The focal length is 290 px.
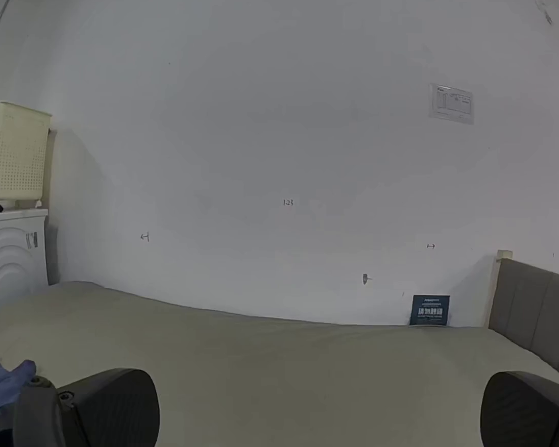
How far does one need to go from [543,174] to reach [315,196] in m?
1.152

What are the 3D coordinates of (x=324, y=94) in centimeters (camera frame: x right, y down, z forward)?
(17.5, -53.4, 111.3)

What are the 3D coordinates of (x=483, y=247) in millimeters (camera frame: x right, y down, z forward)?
(894, 105, 1061)

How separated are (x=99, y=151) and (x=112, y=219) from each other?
1.147 ft

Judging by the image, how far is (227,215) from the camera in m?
1.191

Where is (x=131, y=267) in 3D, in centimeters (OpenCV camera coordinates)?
(-70.7, 19.9, 126.6)

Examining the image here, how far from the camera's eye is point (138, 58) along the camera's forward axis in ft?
3.961

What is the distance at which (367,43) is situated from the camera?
1.074 meters

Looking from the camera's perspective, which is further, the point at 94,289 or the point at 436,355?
the point at 94,289

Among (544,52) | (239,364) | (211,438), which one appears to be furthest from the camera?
(544,52)

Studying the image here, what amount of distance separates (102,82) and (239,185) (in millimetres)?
973

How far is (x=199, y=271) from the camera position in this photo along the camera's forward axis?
3.998 ft

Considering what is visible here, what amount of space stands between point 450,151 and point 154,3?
65.60 inches

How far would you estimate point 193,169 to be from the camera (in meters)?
1.199

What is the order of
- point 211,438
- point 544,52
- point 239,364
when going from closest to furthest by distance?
point 211,438 → point 239,364 → point 544,52

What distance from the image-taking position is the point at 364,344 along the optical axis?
90.9 centimetres

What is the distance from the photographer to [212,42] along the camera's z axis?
1155 mm

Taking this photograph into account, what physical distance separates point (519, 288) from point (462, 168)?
0.561 metres

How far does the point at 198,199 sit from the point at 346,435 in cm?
101.7

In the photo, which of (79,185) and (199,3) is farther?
(79,185)

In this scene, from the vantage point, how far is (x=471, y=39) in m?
1.002

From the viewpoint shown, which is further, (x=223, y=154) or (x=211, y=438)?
(x=223, y=154)

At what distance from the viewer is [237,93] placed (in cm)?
115.6
